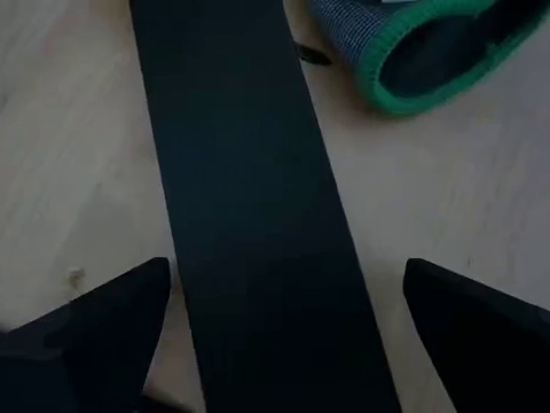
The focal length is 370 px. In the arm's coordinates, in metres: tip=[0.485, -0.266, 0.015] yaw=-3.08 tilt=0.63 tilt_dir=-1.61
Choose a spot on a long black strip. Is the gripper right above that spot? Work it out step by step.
Long black strip: pixel (288, 340)
Going straight down, the gripper lands at: (284, 270)
Gap right in the picture ≈ 0.001 m
Gap up in the picture ≈ -0.019 m
Picture right, in the arm's axes = (cos(yaw), sin(yaw)) = (cos(-3.08), sin(-3.08)) = (-0.998, -0.062)
Picture up, in the arm's axes = (-sin(yaw), cos(yaw)) = (0.062, -0.998)
Move = gap right * picture right + gap up * picture up = 0.001 * (-0.998, -0.062) + (-0.019) * (0.062, -0.998) = (-0.002, 0.019) m
Target = tip + move = (0.485, -0.266) + (-0.002, 0.019) = (0.483, -0.247) m
Distance to move = sqrt((-0.002)^2 + 0.019^2) = 0.019 m
Lined up (within 0.02 m)? 0.019 < 0.02, so yes
